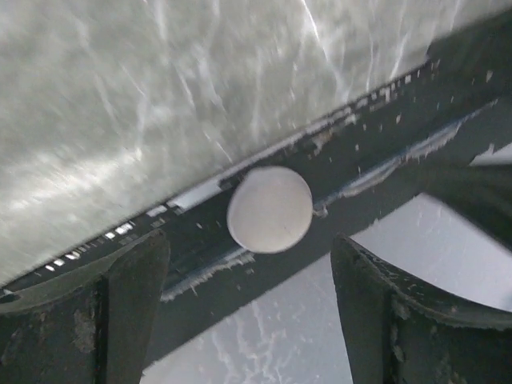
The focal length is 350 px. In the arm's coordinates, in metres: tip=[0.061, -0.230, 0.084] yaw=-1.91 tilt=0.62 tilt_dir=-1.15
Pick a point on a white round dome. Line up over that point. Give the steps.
White round dome: pixel (270, 215)
Spot straight below the gripper: (193, 168)
Offset right in the image ≈ 0.047 m
Offset up in the image ≈ -0.041 m
Image right, in the arm's axes = (cos(yaw), sin(yaw)) = (cos(-1.91), sin(-1.91)) = (-0.333, -0.943)
Image up, in the arm's axes = (-sin(yaw), cos(yaw)) = (0.943, -0.333)
Move = offset right × image right + offset up × image up = 0.047 × (-0.333, -0.943) + (-0.041) × (0.943, -0.333) = (-0.054, -0.031) m
Target = tip + move = (0.061, -0.230) + (-0.054, -0.031) = (0.007, -0.261) m
Distance to move = √((-0.054)² + (-0.031)²) = 0.062 m
Lined up already (within 0.02 m)? 0.062 ≥ 0.02, so no
